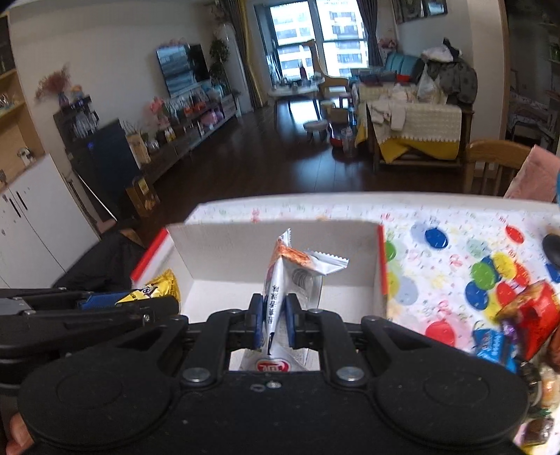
**Question:** the surface at (355, 25) vs the surface at (175, 258), which is further away
**Answer:** The surface at (355, 25).

**Question:** The surface at (293, 49) and the yellow packet located at (158, 287): which of them is farther from the lens?
**Answer:** The surface at (293, 49).

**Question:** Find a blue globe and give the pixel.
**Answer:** Blue globe not visible.

**Question:** The surface at (213, 178) is how far from the camera in feet? Roughly is fine. Write numbers in words.
**Answer:** Eight feet.

**Question:** Give the pixel coordinates of the polka-dot tablecloth.
**Answer:** (455, 252)

